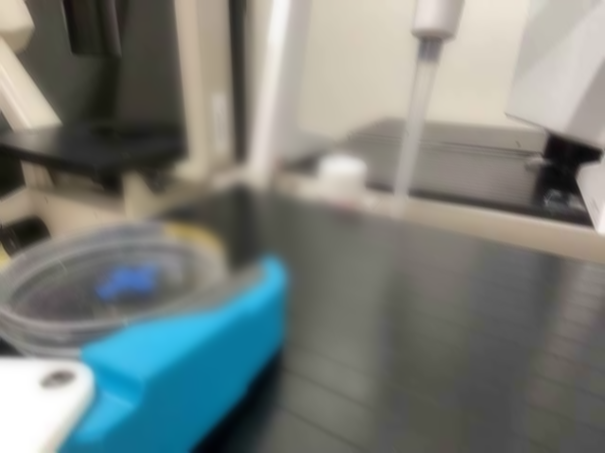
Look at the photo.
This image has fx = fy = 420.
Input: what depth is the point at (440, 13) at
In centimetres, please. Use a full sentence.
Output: The camera sees the point at (440, 13) at a depth of 30.8 centimetres.
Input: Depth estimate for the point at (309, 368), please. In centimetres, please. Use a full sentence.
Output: From where the picture was taken, the point at (309, 368) is about 17.8 centimetres away.
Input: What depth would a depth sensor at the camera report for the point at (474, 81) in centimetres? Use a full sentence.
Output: Seen from the camera, the point at (474, 81) lies at a depth of 108.0 centimetres.
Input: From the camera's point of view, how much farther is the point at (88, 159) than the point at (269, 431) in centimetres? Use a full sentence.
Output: Along the optical axis, the point at (88, 159) is offset behind the point at (269, 431) by 24.6 centimetres.
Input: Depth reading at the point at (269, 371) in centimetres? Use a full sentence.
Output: In camera coordinates, the point at (269, 371) has a depth of 17.6 centimetres.
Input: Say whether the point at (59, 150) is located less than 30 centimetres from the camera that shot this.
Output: no
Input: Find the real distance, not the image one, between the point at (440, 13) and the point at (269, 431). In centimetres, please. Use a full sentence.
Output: Going straight from the point at (440, 13) to the point at (269, 431) covers 29.6 centimetres.
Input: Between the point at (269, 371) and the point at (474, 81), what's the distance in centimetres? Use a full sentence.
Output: Taking depth into account, the point at (269, 371) and the point at (474, 81) are 109.4 centimetres apart.
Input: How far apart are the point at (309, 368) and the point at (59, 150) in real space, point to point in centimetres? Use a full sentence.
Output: The point at (309, 368) and the point at (59, 150) are 37.5 centimetres apart.
